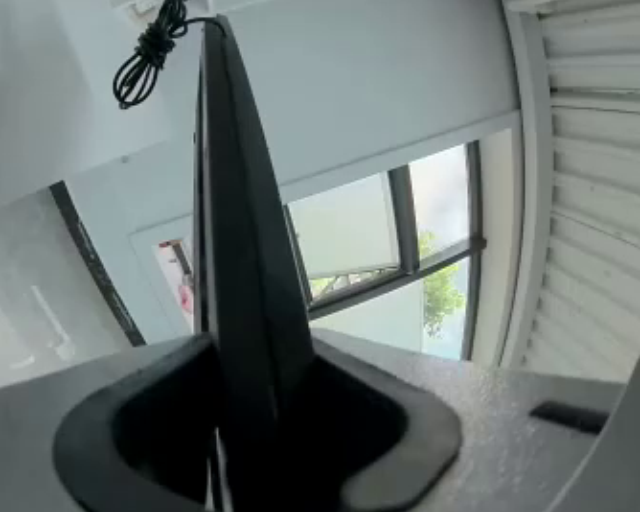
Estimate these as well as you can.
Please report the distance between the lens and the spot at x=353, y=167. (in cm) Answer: 144.2
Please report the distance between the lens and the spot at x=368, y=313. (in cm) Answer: 249.7
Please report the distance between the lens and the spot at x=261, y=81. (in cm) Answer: 111.7
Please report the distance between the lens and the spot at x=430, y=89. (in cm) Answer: 139.7
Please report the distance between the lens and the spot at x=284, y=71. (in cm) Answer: 113.0
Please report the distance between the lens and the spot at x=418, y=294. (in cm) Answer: 260.4
